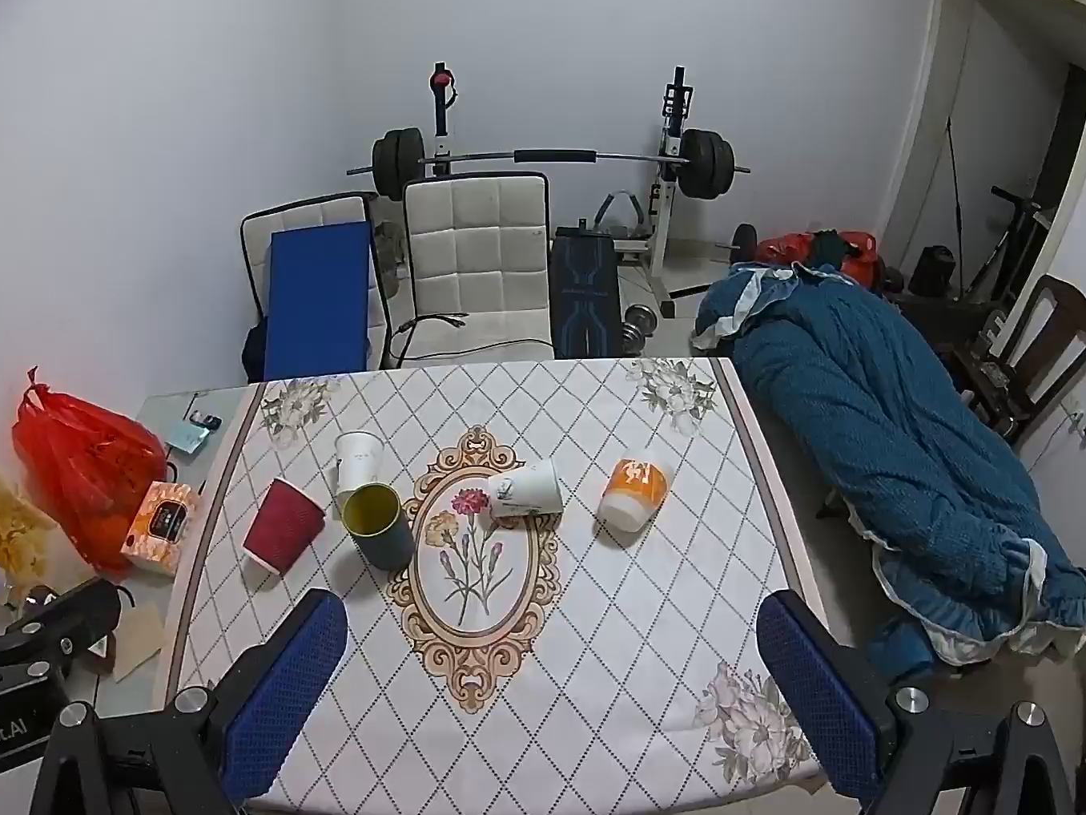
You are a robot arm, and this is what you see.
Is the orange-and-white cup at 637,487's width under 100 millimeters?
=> yes
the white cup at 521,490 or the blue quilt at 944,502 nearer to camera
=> the white cup
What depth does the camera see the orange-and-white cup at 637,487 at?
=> 607 millimeters
